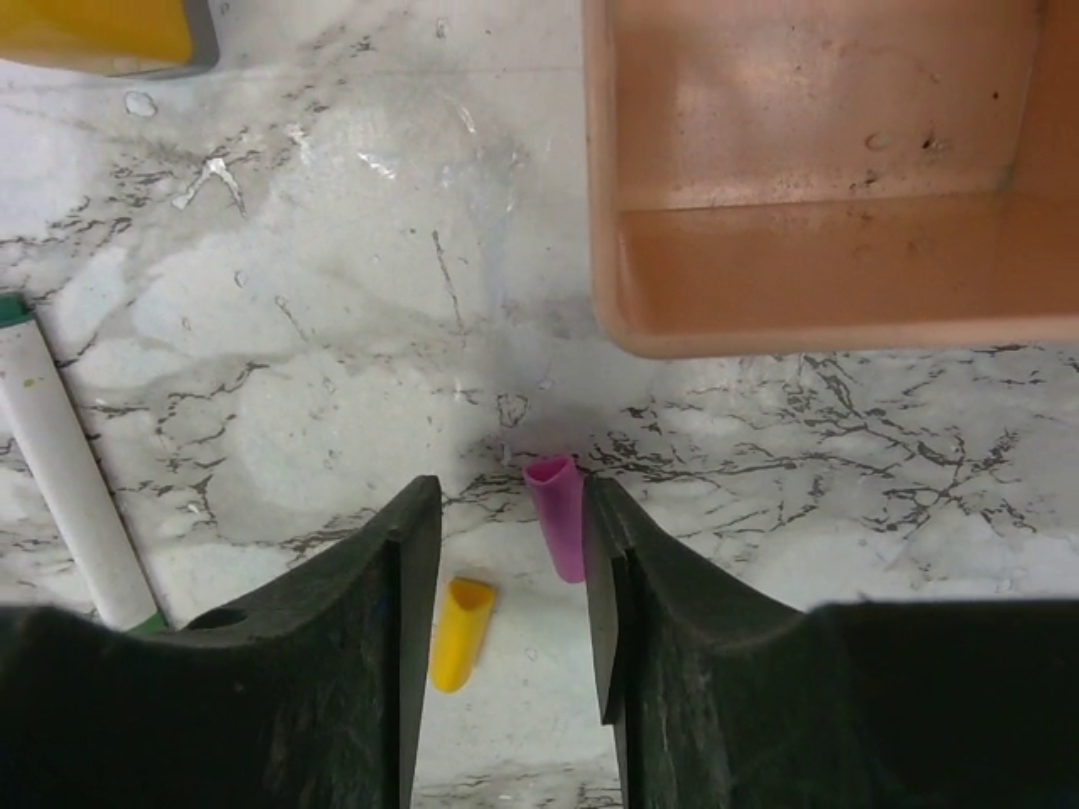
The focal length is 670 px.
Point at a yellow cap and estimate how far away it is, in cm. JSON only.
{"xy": [459, 634], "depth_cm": 17.2}
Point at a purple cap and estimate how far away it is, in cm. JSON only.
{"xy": [558, 514], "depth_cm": 16.5}
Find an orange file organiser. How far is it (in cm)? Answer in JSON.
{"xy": [826, 169], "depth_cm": 13.1}
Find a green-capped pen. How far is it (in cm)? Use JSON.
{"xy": [66, 487], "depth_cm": 16.4}
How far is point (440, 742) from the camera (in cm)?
20.3
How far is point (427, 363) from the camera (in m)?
0.155
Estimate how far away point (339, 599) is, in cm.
8.0
